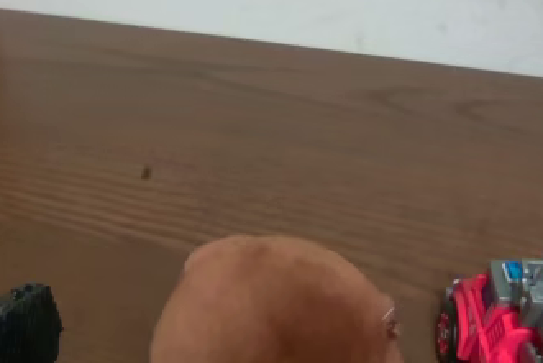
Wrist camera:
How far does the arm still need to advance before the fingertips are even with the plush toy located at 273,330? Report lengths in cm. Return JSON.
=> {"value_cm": 7.4}
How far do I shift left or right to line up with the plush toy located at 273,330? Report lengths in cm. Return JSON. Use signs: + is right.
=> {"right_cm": -1.0}
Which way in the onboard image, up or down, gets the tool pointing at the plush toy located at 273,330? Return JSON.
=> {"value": "down"}
